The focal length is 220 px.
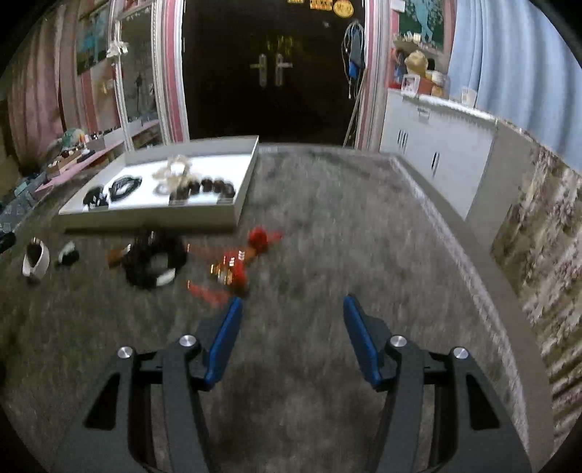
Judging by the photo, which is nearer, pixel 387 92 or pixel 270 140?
pixel 387 92

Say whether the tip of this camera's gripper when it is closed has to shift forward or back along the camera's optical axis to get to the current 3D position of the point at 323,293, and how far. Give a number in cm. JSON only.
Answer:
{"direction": "forward", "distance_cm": 5.3}

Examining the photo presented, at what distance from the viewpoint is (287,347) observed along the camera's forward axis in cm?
14.5

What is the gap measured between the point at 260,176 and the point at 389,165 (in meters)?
0.26

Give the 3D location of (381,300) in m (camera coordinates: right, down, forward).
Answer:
(0.077, 0.052, 0.177)

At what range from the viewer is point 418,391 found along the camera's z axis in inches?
1.90

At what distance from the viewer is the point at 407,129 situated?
1.05 meters

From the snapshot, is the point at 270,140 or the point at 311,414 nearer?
the point at 311,414

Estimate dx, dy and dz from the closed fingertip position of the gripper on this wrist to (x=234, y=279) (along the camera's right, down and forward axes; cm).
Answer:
(-4.6, -0.5, 3.9)

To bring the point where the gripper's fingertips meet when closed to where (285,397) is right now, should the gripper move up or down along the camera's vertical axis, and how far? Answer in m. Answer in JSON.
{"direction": "down", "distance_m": 0.064}

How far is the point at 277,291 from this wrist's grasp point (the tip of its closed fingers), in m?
0.06

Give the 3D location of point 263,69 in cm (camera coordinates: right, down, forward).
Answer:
(-21.4, -129.6, 134.6)

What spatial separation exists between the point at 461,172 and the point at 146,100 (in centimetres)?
234.4

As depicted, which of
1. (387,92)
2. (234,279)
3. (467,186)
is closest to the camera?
(234,279)

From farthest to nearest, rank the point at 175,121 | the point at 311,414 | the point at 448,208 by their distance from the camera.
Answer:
the point at 175,121 > the point at 448,208 > the point at 311,414

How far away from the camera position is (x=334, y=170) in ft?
1.21

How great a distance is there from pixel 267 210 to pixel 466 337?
0.26 meters

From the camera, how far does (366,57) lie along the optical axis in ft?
4.03

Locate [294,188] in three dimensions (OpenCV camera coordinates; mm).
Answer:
(5, -73, 316)

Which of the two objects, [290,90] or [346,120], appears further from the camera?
[346,120]

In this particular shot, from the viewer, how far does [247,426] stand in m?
0.10

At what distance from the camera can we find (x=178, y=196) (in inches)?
10.57

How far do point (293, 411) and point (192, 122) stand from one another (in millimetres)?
2034

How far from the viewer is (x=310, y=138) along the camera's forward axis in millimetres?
1740

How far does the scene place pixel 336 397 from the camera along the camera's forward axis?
4.60 inches

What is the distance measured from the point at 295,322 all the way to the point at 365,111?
177.5 cm

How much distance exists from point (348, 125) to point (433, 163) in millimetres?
1000
